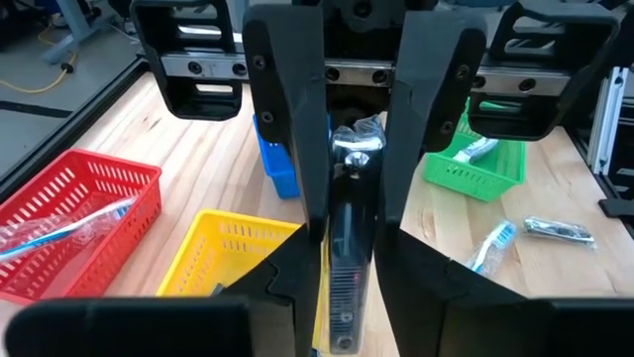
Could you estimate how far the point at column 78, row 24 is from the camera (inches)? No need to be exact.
About 87in.
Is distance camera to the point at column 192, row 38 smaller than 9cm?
No
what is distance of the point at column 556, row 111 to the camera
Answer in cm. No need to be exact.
Close to 14cm.
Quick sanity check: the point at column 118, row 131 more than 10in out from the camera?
Yes
